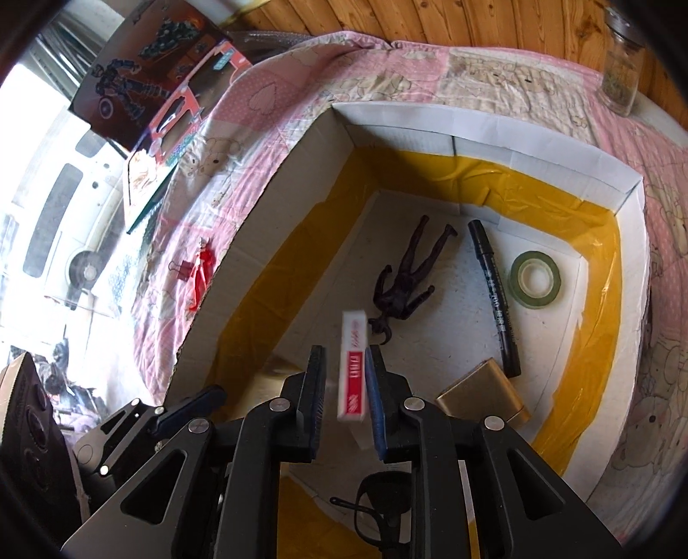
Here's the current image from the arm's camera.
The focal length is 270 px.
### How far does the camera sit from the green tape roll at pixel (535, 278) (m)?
Roughly 0.174 meters from the viewpoint.

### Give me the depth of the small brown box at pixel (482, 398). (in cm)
The camera is 13.5 centimeters from the small brown box at pixel (482, 398).

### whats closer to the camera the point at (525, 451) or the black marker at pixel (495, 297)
That's the point at (525, 451).

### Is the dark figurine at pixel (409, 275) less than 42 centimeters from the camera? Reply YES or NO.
YES

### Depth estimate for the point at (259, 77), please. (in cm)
I'd estimate 35.9 centimeters.

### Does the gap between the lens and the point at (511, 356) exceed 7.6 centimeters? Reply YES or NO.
YES

